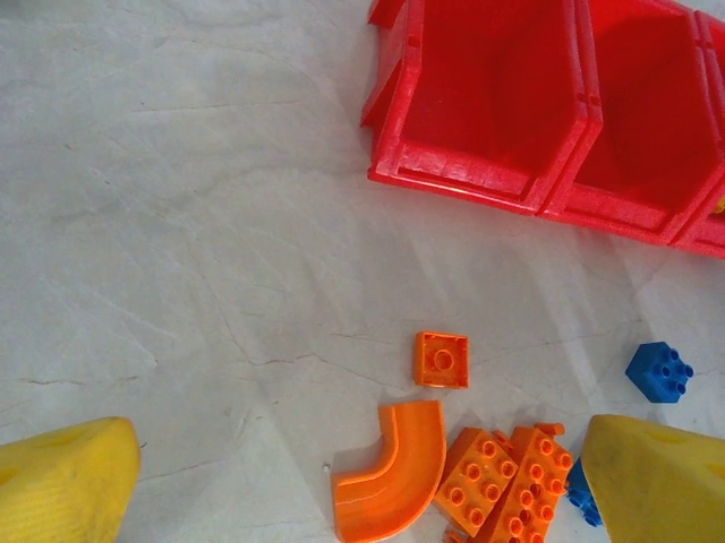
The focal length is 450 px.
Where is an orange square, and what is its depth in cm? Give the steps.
Location: (442, 353)
Edges: (415, 359), (468, 359)
Apparent size = 468 - 415 = 53 px
Physical size ~ 3.3 cm
Distance = focal length * physical size / apparent size = 450 * 3.3 / 53 = 28.0 cm
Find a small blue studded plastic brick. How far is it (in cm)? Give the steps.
Location: (658, 372)
Edges: (641, 390), (678, 354)
Apparent size = sqrt((678 - 641)**2 + (390 - 354)**2) = 52 px
Physical size ~ 3.7 cm
Distance = focal length * physical size / apparent size = 450 * 3.7 / 52 = 32.0 cm
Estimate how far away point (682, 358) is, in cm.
34.9
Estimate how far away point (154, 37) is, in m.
0.271
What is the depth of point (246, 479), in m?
0.224
